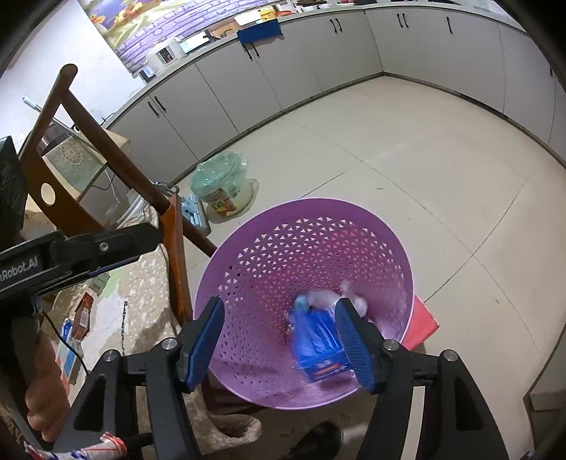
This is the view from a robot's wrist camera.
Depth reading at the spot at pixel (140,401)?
0.12 m
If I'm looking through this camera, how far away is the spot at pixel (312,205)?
0.24 m
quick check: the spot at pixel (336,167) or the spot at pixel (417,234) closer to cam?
The spot at pixel (417,234)
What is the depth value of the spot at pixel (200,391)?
0.15 m
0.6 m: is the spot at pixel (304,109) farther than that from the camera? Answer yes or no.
Yes
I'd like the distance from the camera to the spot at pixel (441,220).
0.57 m
